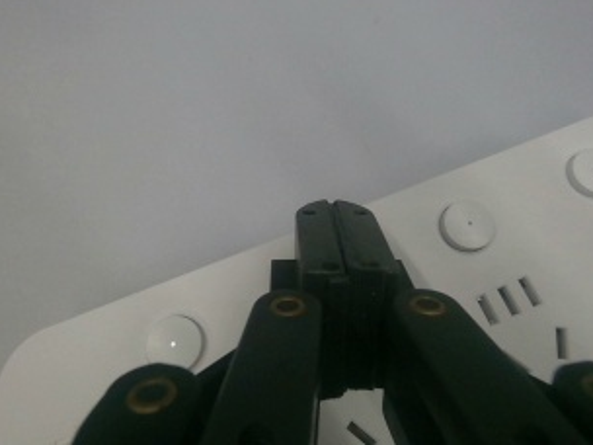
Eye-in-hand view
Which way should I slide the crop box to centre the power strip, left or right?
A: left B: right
B
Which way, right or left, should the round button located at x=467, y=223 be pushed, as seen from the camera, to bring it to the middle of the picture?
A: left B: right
A
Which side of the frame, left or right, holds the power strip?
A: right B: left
A
